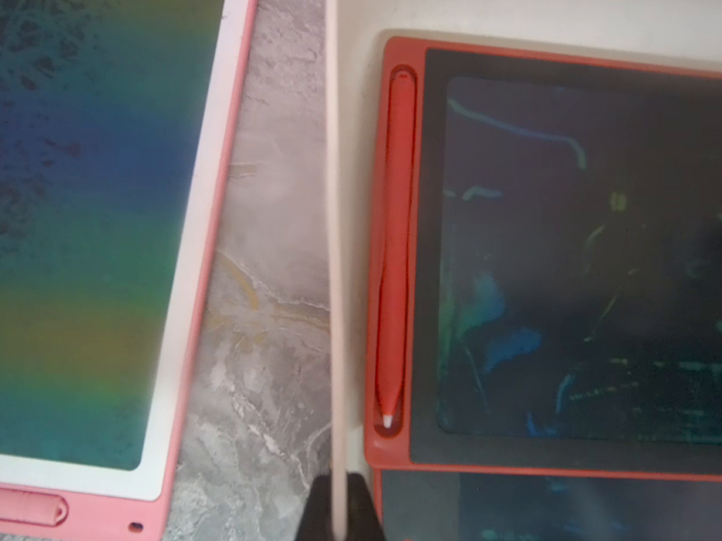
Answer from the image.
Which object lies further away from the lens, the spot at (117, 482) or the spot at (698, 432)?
the spot at (698, 432)
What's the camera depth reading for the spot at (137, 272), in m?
0.140 m
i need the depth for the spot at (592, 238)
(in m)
0.153 m
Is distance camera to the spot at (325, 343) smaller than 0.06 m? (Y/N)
N
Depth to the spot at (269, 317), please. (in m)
0.150 m
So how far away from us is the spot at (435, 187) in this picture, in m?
0.144 m
